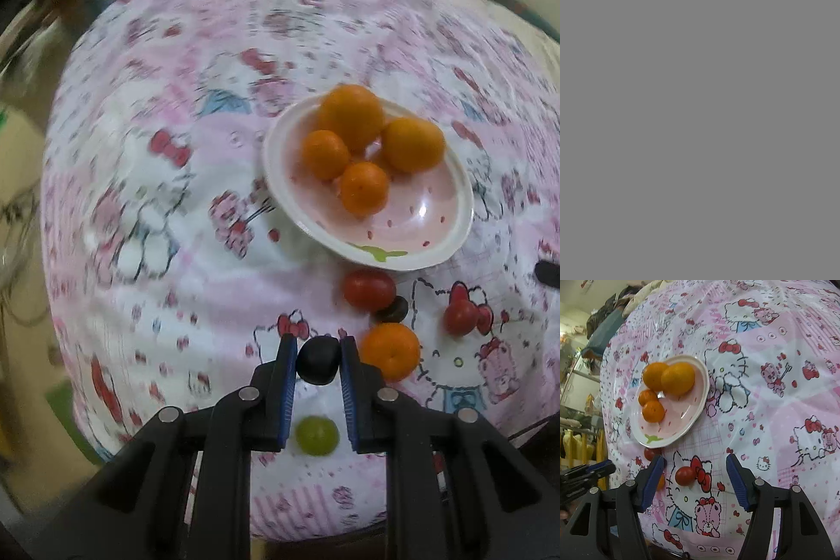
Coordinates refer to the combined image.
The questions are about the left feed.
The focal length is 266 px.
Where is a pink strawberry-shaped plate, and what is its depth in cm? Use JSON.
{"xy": [453, 233], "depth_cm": 21.0}
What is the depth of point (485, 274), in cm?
22.2
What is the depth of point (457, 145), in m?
0.24
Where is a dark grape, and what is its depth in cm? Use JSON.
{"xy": [318, 361], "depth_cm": 10.4}
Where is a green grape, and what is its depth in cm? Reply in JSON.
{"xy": [317, 435], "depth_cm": 15.4}
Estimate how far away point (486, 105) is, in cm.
27.8
